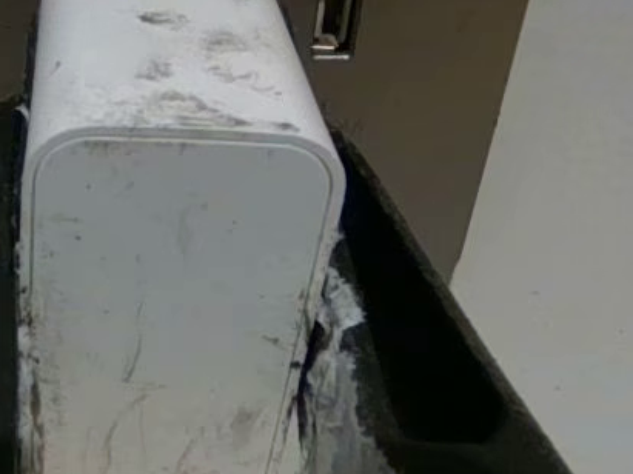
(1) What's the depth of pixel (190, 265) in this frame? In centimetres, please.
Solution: 9.8
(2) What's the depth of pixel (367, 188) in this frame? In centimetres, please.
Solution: 10.9
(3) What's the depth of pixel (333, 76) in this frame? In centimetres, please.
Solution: 14.5
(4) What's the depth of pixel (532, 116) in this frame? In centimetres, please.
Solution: 16.6
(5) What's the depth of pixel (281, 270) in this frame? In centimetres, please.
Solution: 10.1
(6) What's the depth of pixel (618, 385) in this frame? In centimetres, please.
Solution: 20.3
